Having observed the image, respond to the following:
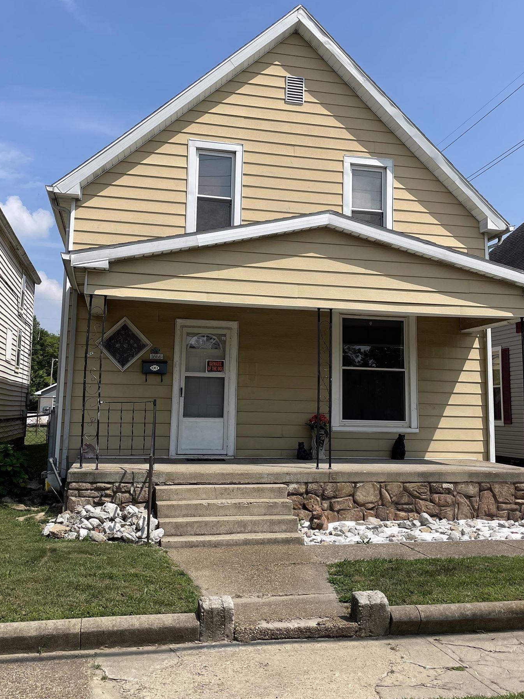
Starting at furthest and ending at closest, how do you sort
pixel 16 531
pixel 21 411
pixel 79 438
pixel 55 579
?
pixel 21 411 > pixel 79 438 > pixel 16 531 > pixel 55 579

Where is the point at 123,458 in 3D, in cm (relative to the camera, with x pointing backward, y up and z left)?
(-980, -156, 200)

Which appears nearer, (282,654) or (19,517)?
(282,654)

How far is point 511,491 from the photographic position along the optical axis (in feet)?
30.8

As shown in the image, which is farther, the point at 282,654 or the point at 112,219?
the point at 112,219

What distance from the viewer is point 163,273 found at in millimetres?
8316

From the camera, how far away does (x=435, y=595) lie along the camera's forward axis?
18.1 ft

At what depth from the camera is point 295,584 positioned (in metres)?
6.05

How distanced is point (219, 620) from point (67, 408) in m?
5.73

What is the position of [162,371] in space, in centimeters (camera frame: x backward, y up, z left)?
(-1001, -33, 147)

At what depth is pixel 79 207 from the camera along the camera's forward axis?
994 centimetres

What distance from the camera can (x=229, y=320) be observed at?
34.2 ft

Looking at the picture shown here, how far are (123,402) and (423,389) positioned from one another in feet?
16.0

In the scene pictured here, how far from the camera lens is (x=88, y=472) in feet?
26.7

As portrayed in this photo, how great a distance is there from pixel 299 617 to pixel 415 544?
2.90 meters

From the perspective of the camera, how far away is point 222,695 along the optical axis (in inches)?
155

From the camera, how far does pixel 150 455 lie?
8689 millimetres

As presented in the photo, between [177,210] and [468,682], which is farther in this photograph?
[177,210]

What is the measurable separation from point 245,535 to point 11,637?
3.44 meters

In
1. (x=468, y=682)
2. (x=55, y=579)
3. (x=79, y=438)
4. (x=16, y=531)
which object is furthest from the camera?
(x=79, y=438)

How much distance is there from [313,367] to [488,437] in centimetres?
324

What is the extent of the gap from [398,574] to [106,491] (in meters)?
3.70

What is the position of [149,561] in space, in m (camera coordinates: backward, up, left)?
(-6.45, -2.00, 1.06)
